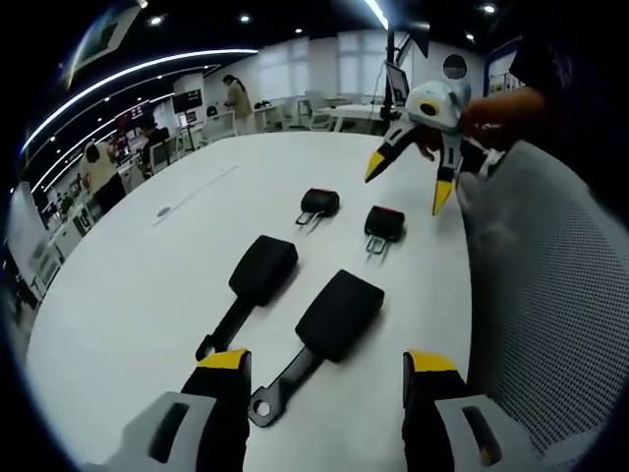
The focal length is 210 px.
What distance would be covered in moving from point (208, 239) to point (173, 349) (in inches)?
7.17

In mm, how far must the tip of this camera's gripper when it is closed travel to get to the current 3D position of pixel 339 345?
44

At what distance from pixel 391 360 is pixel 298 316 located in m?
0.101

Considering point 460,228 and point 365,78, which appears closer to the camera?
point 460,228

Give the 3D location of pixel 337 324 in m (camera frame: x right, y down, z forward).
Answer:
(0.012, 0.061, 0.164)

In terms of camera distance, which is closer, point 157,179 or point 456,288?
point 456,288

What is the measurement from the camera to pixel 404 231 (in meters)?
0.287

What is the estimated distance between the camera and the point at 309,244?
27.7 centimetres

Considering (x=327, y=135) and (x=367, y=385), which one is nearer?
(x=367, y=385)

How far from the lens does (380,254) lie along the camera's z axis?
258 mm

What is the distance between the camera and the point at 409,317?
193mm

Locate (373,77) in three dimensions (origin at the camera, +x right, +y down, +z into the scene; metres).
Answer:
(1.028, -3.508, 3.025)

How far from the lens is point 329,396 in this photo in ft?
0.472

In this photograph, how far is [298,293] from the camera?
0.728 ft

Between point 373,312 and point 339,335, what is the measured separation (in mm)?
40

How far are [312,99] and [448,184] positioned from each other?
144.73 inches

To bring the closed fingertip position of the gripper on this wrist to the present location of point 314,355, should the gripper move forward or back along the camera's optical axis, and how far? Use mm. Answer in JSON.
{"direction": "forward", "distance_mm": 51}

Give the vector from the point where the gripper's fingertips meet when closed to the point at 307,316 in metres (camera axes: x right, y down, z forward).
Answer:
(-0.017, -0.003, 0.055)

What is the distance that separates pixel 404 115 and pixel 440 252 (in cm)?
21.2

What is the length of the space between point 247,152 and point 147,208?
0.372 m

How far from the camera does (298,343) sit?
0.181 meters

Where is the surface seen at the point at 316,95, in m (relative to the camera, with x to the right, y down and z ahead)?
(-0.106, -2.697, 2.893)

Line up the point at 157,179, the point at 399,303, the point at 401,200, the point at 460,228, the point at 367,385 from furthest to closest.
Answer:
the point at 157,179
the point at 401,200
the point at 460,228
the point at 399,303
the point at 367,385

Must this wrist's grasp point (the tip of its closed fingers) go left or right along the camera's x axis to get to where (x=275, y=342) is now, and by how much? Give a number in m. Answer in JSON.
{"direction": "left", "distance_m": 0.049}

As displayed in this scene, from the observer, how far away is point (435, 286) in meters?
0.217

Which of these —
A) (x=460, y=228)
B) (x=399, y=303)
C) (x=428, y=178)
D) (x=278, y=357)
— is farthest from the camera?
(x=428, y=178)

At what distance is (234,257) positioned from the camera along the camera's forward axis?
0.266m
